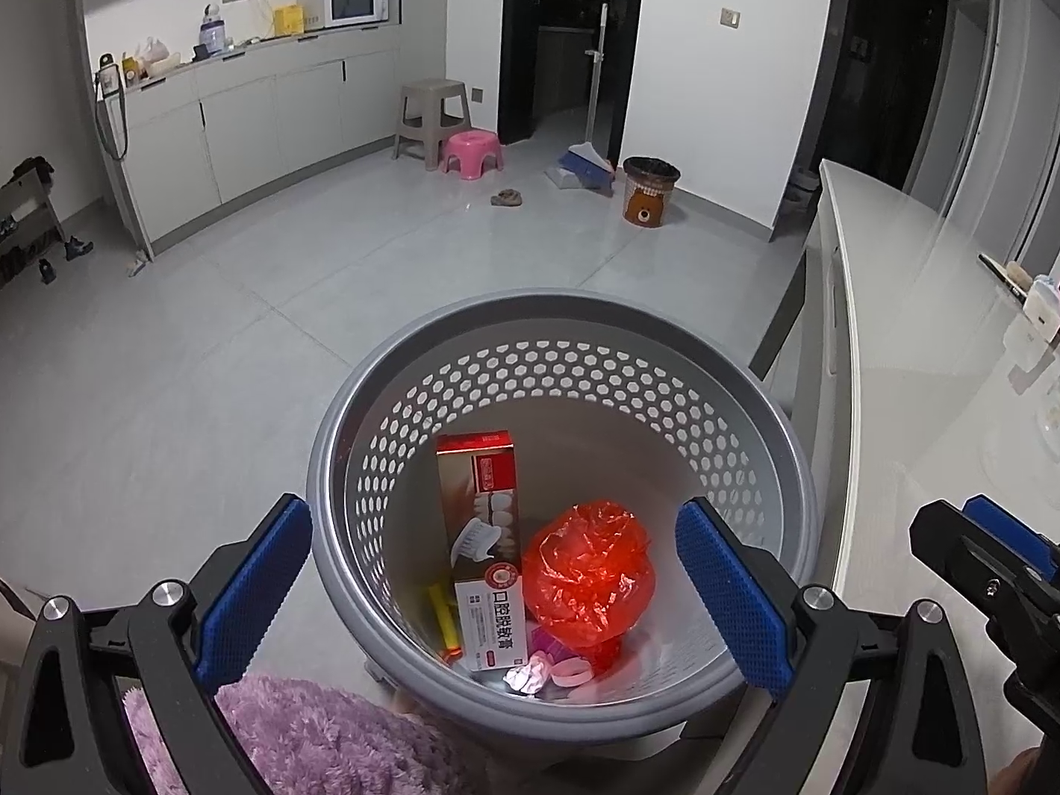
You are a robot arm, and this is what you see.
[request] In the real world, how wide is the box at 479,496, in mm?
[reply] 50
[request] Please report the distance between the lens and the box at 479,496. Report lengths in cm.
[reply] 30.6
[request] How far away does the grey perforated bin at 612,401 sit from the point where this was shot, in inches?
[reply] 13.5
